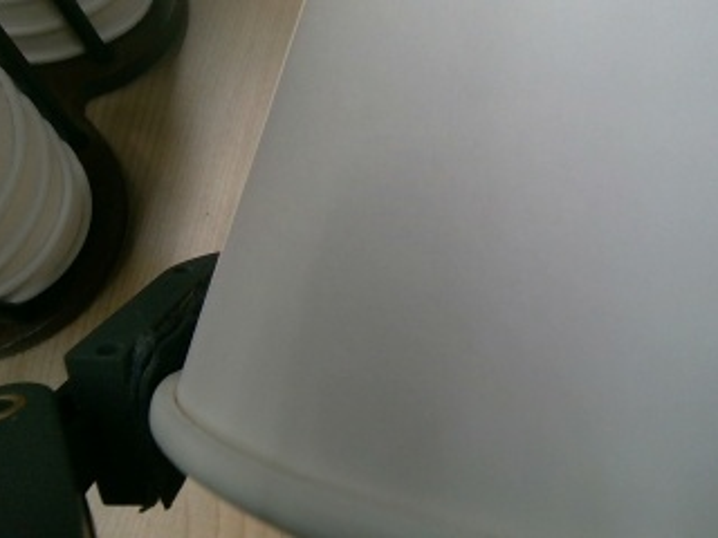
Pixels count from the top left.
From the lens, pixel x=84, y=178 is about 177 mm away.
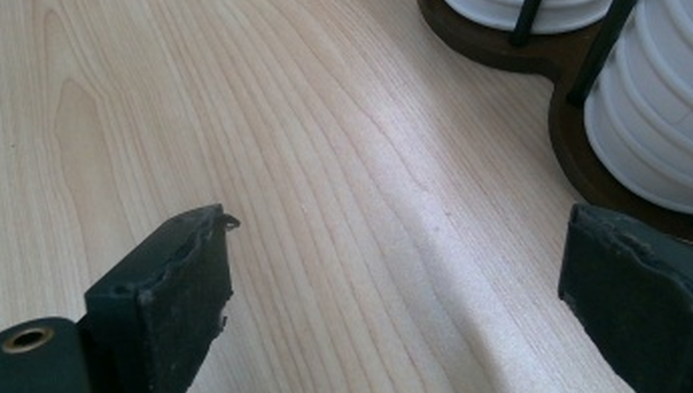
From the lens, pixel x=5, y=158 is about 214 mm away.
